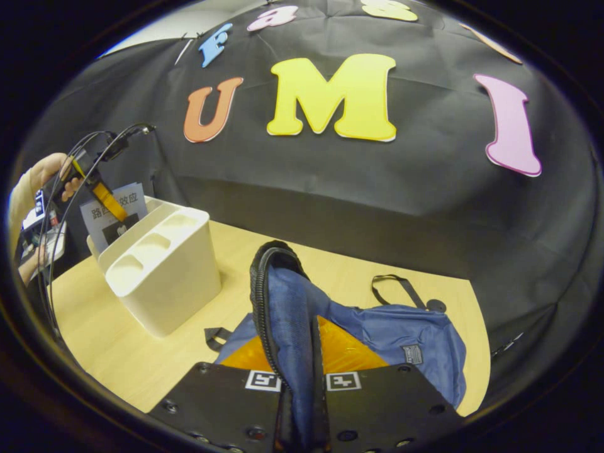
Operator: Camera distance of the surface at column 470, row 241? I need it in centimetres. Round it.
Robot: I'd say 38 centimetres.
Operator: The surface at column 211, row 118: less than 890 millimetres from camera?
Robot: Yes
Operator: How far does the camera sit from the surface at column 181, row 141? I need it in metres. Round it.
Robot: Approximately 0.67 metres.
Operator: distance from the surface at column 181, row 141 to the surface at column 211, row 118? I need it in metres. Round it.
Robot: Around 0.20 metres.
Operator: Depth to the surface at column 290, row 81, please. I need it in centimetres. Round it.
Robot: About 43 centimetres from the camera.
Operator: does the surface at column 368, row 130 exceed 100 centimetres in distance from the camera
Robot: No
